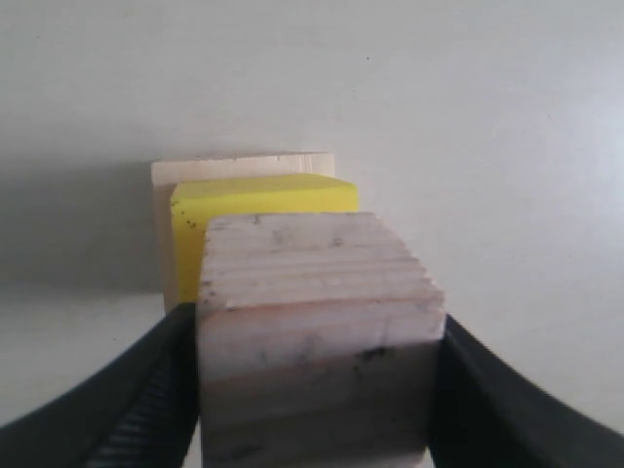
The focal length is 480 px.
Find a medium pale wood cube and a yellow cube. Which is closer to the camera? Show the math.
Medium pale wood cube: pixel (322, 314), depth: about 9.1 cm
Yellow cube: pixel (202, 200), depth: about 14.9 cm
Depths: 9.1 < 14.9
Closer: medium pale wood cube
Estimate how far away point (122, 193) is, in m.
0.273
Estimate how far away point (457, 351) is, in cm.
9.3
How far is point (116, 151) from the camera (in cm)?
27.0
